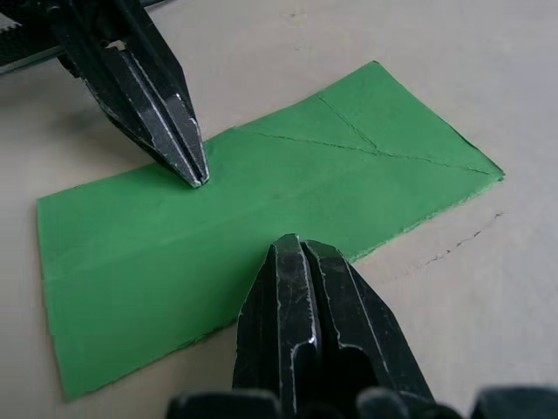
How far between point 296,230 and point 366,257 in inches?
0.94

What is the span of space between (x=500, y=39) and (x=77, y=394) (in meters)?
0.216

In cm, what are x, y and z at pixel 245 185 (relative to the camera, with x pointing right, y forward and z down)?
(-1.2, 12.3, -0.8)

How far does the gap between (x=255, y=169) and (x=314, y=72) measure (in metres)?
0.061

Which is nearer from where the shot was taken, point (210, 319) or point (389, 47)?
point (210, 319)

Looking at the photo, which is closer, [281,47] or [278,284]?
[278,284]

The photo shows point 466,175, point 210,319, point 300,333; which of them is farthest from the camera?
point 466,175

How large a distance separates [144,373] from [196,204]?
0.179 ft

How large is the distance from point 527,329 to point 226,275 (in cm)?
8.5

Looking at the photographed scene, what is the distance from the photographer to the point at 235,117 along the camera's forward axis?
14.4 cm

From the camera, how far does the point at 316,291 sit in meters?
0.070

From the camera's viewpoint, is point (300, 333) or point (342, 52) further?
point (342, 52)

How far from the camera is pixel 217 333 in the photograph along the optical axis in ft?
0.311

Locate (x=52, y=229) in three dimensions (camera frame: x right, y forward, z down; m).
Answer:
(-0.079, 0.117, 0.008)

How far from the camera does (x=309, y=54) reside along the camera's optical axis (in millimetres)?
164

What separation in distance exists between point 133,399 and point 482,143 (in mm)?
139

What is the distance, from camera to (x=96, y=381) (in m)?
0.088

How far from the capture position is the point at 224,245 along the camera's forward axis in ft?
0.363

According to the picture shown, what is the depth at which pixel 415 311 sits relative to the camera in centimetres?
9.5

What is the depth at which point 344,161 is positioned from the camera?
12.4 centimetres

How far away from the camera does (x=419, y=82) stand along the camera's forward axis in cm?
14.4

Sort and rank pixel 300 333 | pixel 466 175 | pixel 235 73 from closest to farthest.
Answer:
pixel 300 333, pixel 466 175, pixel 235 73

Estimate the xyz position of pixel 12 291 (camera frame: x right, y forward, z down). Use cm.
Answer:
(-8.3, 10.5, 2.6)
